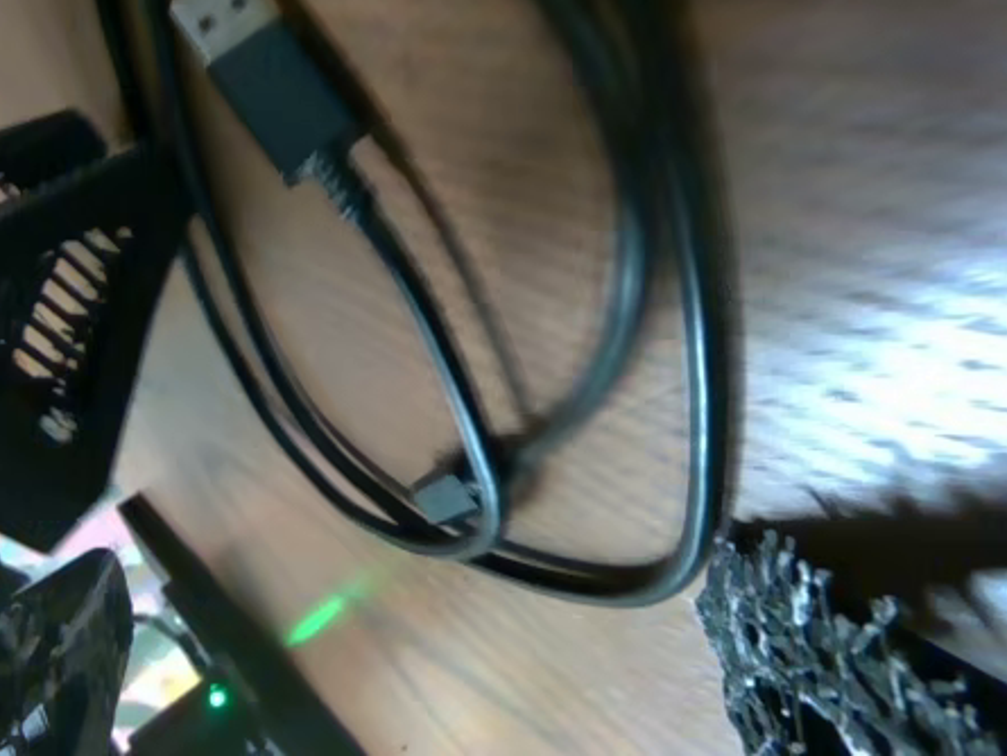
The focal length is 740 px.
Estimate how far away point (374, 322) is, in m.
0.134
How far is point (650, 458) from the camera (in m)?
0.094
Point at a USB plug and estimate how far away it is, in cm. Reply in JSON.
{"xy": [288, 107], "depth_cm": 10.6}
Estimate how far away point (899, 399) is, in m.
0.065
